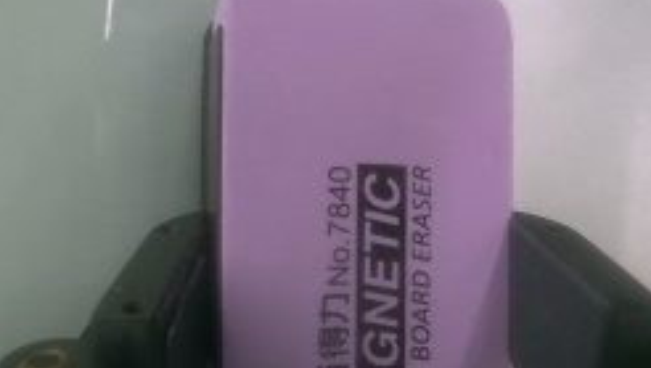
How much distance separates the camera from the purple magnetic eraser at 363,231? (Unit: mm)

82 millimeters

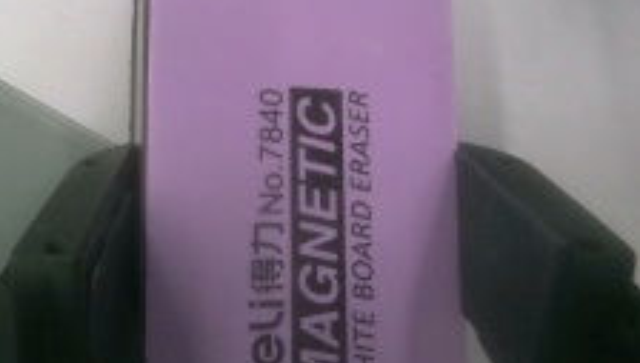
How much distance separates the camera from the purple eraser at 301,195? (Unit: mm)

82 millimeters

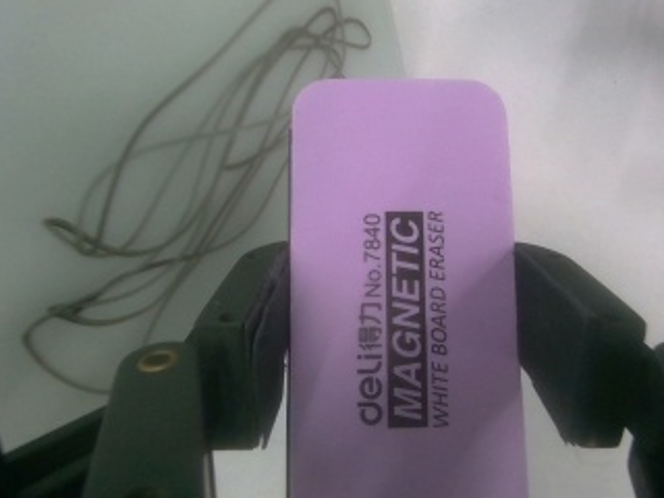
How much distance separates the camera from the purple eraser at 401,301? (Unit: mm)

84 millimeters

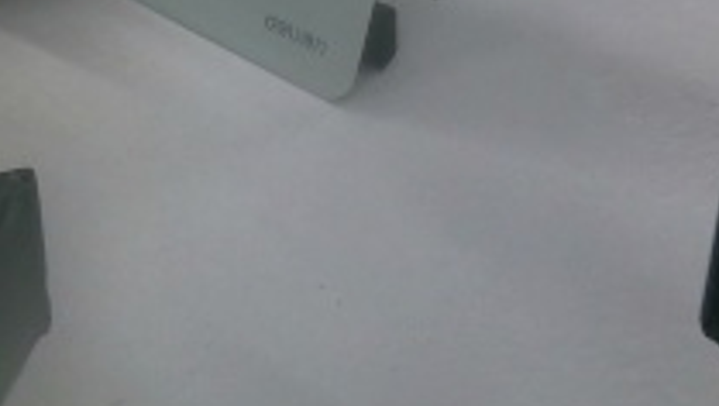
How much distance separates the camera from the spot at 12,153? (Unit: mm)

189 millimeters

